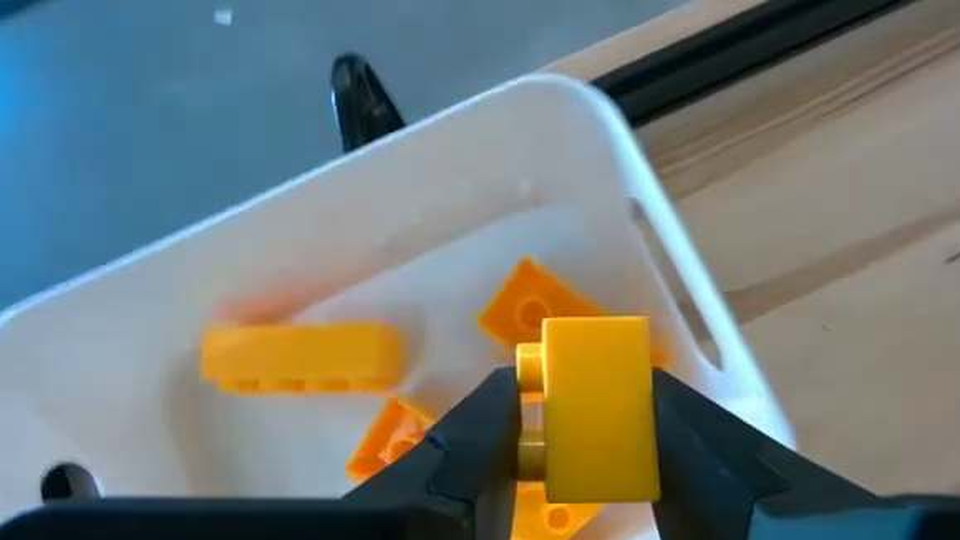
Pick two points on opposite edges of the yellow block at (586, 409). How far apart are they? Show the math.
Actual size ≈ 3.1 cm
Edge pixels: (584, 316), (589, 503)
Size in pixels = sqrt((589 - 584)^2 + (503 - 316)^2) = 187 px
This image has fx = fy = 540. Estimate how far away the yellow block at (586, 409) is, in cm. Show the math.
Depth = focal length * actual size / size in pixels = 540 * 3.1 / 187 = 9.0 cm
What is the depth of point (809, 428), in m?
0.21
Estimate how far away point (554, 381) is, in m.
0.09
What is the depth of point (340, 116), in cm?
20.0
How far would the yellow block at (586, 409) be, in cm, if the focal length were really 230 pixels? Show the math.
Depth = focal length * actual size / size in pixels = 230 * 3.1 / 187 = 3.8 cm
